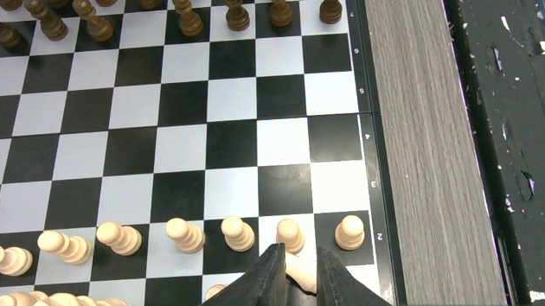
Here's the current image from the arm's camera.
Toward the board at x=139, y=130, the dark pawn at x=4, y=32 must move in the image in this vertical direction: down.
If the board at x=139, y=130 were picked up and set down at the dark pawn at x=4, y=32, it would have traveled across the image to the left.
